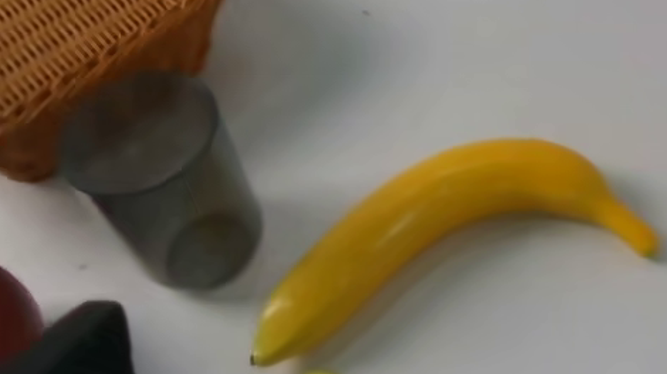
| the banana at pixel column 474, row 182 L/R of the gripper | right |
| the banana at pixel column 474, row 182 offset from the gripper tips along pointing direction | 0.275 meters |
